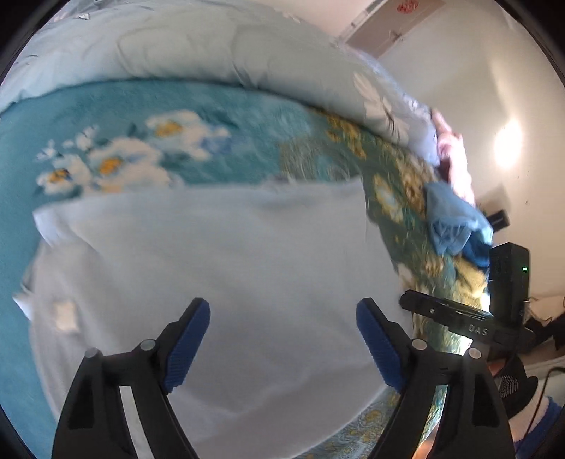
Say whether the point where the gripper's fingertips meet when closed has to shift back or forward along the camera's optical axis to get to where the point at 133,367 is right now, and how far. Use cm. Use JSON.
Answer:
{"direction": "back", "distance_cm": 7.8}

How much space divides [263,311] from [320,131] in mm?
270

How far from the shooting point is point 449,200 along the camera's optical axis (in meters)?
0.39

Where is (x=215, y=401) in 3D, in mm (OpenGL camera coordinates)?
(-48, -116, -119)

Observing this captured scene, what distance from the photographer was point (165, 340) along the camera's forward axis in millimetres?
69

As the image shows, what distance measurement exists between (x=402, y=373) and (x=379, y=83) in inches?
25.46

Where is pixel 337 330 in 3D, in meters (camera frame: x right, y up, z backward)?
(0.054, -0.086, -0.190)

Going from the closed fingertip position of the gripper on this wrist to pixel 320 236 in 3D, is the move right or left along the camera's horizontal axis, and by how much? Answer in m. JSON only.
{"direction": "right", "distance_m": 0.040}

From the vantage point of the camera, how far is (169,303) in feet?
0.43

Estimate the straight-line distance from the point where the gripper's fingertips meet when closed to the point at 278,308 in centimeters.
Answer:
4.5

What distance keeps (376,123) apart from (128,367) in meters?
0.47

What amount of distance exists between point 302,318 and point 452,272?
1.425 ft

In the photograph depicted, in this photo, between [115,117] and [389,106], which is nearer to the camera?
[115,117]

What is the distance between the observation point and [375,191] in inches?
12.20

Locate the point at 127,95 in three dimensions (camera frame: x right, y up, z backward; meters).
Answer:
(-0.187, 0.176, -0.168)

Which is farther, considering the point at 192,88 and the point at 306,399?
the point at 192,88

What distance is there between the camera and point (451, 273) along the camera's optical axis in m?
0.38

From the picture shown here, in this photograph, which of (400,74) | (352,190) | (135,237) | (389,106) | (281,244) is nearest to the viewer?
(135,237)

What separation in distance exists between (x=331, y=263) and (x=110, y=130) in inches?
10.70

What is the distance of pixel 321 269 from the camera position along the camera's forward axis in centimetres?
20.5

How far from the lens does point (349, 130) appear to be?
348 millimetres

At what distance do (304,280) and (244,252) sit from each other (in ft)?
0.19

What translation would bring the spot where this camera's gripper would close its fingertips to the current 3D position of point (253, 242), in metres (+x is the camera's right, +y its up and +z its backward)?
(-0.023, 0.033, -0.050)

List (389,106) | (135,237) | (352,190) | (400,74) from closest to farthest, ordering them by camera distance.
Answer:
(135,237)
(352,190)
(389,106)
(400,74)

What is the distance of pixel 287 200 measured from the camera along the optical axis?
21.6 centimetres

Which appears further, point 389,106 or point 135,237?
point 389,106

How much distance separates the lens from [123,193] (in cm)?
13.9
